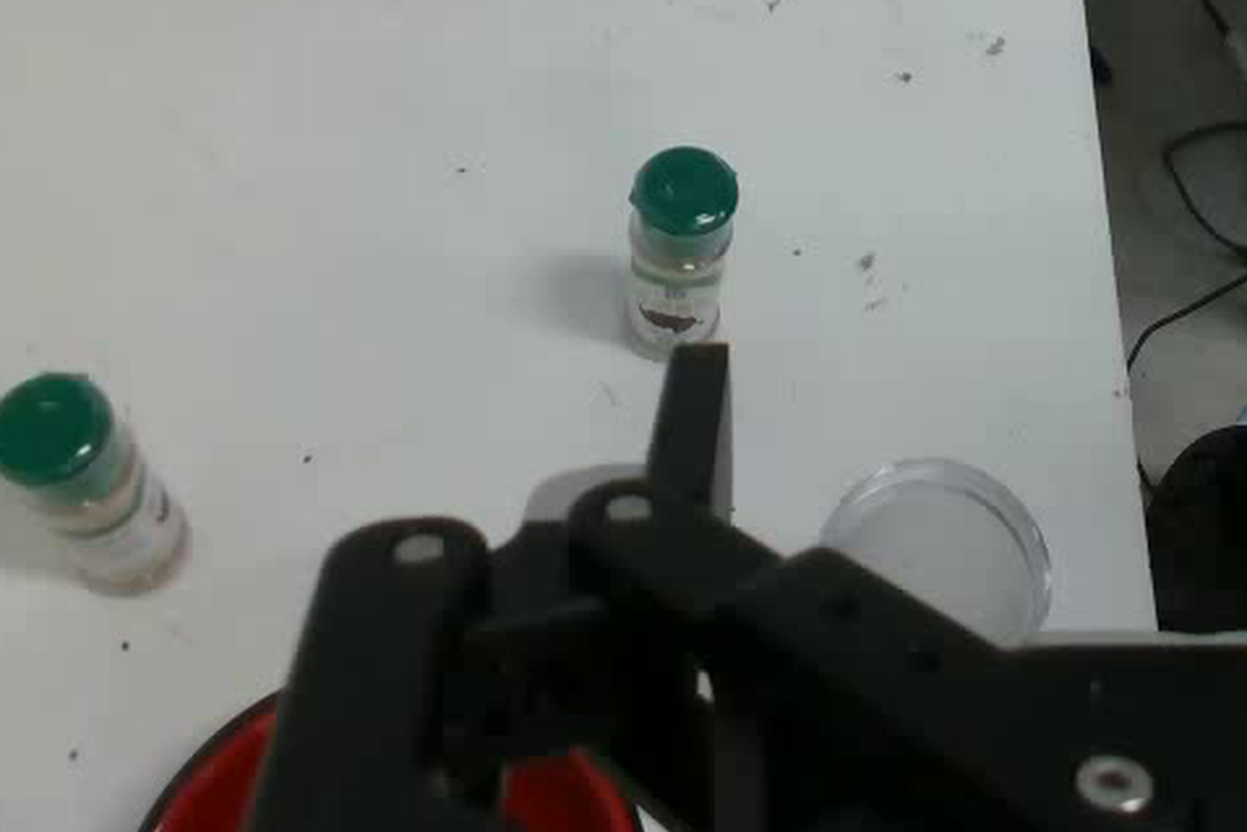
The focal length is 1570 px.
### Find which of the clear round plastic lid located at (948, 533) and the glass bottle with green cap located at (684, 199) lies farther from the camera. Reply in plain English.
The glass bottle with green cap, by depth.

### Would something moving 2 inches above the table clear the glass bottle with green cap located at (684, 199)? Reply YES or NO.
NO

